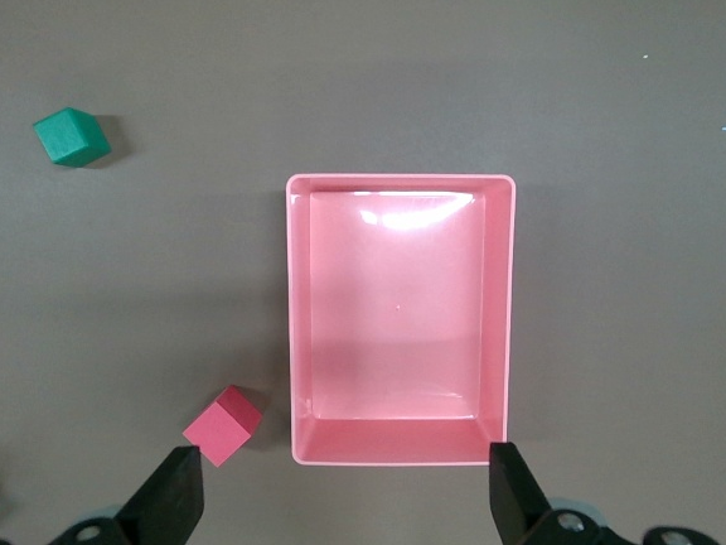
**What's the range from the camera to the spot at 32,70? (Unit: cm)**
Around 60.1 cm.

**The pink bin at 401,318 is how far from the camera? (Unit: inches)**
Close to 24.4 in.

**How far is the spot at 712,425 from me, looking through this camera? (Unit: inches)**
24.4 in.

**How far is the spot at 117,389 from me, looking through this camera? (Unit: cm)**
Looks like 64.7 cm.

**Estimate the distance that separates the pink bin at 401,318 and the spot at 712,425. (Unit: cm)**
That's roughly 43.6 cm.

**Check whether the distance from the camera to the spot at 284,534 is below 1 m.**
yes

